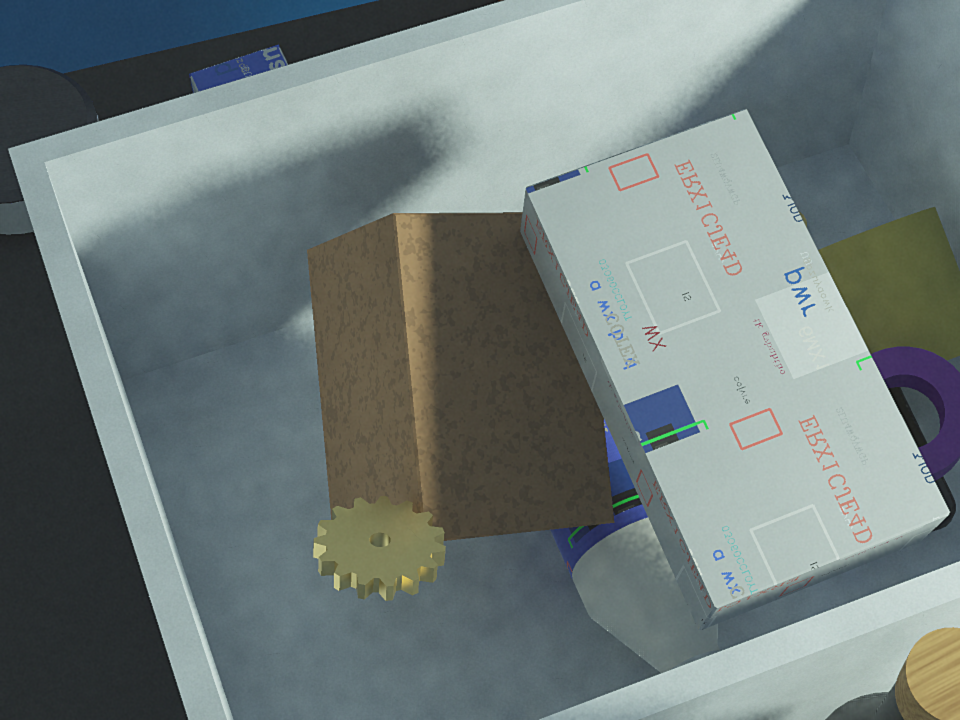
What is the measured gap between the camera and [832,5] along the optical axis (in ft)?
2.643

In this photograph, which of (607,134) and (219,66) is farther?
(219,66)

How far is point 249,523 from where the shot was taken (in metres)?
0.803

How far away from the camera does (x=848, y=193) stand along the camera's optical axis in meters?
0.893

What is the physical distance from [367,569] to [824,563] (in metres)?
0.160

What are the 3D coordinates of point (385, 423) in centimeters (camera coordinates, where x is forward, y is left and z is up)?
(69.7, 3.6, -2.4)

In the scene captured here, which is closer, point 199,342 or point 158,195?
point 158,195

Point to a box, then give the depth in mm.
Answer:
[453,378], 686 mm

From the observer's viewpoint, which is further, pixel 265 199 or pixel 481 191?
pixel 481 191

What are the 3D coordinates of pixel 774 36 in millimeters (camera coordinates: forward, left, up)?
(809, -132, 145)

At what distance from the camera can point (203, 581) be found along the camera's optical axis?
789 millimetres

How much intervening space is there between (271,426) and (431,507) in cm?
17.3

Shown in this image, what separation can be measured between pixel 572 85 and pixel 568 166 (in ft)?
0.190

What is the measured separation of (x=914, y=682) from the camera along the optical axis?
522mm

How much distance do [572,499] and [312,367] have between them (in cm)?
18.7

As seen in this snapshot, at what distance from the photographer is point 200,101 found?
713 millimetres

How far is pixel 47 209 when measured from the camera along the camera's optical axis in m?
0.686

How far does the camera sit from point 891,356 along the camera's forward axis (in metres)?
0.751

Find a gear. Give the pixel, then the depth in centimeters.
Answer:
[379,548], 65.2 centimeters
